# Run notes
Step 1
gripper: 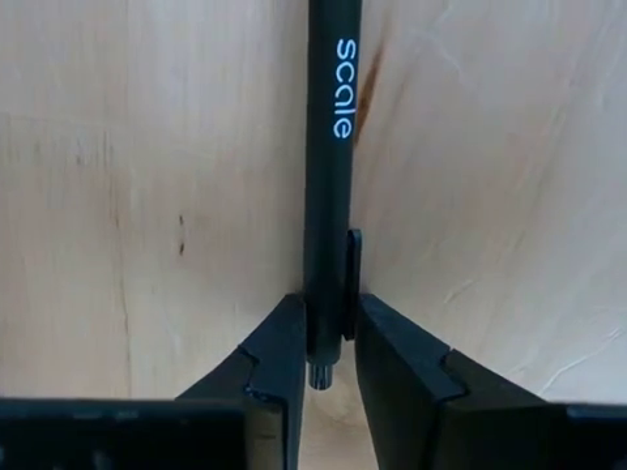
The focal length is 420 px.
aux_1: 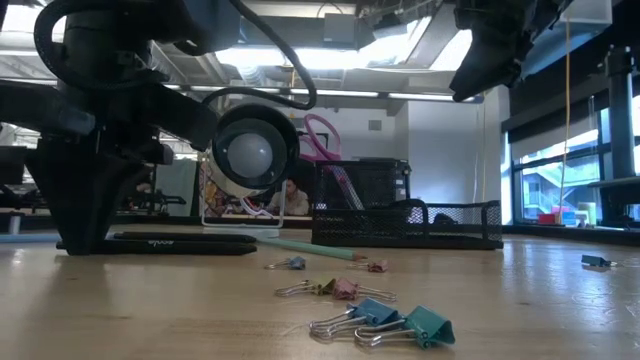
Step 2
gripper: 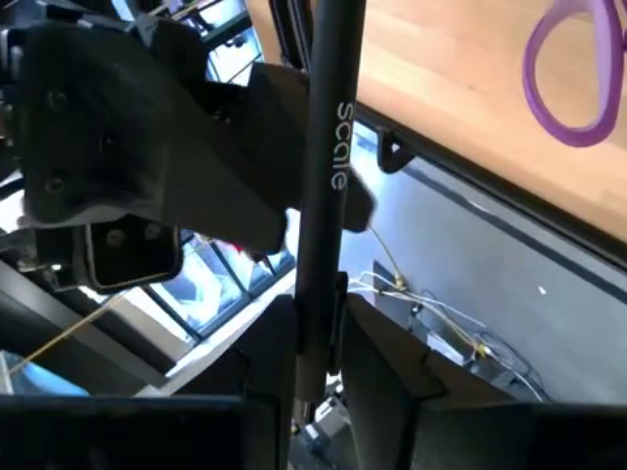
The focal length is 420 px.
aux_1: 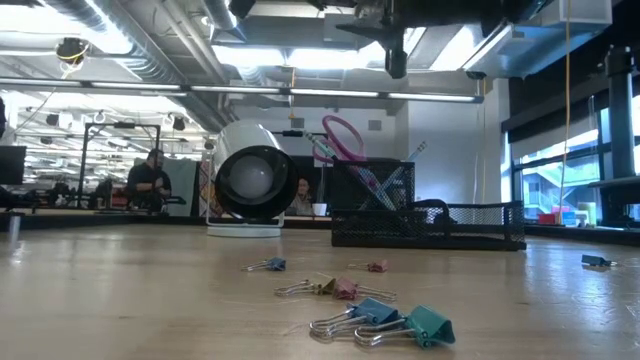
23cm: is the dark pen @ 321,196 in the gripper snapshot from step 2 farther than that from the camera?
No.
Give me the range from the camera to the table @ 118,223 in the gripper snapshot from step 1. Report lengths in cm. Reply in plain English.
The table @ 118,223 in the gripper snapshot from step 1 sits about 9.8cm away.
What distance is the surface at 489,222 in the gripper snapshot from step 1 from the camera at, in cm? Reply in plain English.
10.1cm from the camera.
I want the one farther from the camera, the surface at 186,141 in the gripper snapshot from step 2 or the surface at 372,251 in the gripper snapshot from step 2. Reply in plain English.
It's the surface at 372,251 in the gripper snapshot from step 2.
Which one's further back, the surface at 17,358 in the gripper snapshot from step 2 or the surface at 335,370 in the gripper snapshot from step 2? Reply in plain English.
My answer is the surface at 17,358 in the gripper snapshot from step 2.
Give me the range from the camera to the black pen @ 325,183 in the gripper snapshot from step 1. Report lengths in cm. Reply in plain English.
8.8cm or so.
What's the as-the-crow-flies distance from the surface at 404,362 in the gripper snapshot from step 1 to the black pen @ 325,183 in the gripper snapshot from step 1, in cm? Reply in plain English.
Around 3.9cm.
